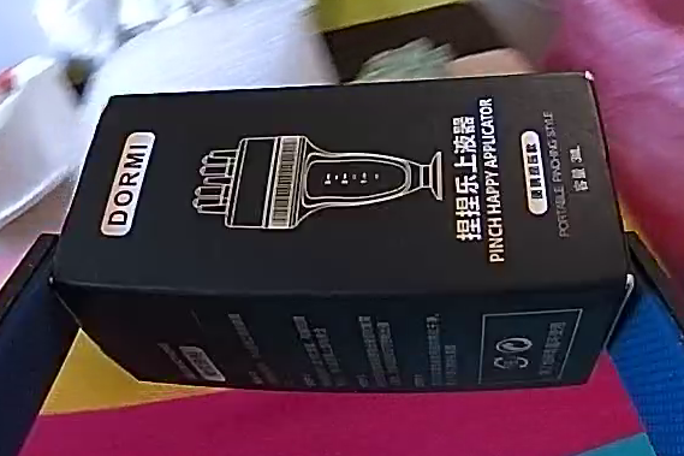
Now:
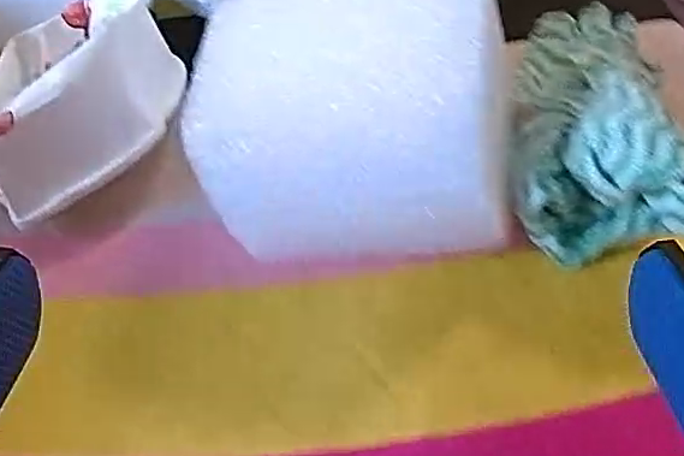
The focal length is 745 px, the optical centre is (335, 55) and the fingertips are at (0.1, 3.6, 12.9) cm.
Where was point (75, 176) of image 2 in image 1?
[4, 206]
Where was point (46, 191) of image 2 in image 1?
out of view
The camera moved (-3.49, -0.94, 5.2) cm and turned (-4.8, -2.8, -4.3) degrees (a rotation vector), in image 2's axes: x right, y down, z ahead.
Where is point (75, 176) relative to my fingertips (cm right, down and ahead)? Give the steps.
In image 1: (4, 206)
Lens distortion: too large to triangulate
Depth by eye: about 18.8 cm
Right of the camera: about -6.9 cm
Down from the camera: about 3.2 cm
Offset = (right, down, depth) - fingertips = (-6.9, 3.2, 18.8) - (0.1, 3.6, 12.9) = (-7.0, -0.4, 5.9) cm
Between the fingers? no
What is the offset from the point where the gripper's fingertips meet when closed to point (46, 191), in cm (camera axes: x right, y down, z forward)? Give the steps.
In image 1: out of view, so can't triangulate
Depth by eye: about 18.6 cm
Right of the camera: about -7.7 cm
Down from the camera: about 3.6 cm
Offset = (right, down, depth) - fingertips = (-7.7, 3.6, 18.6) - (0.1, 3.6, 12.9) = (-7.8, 0.0, 5.7) cm
Between the fingers? no
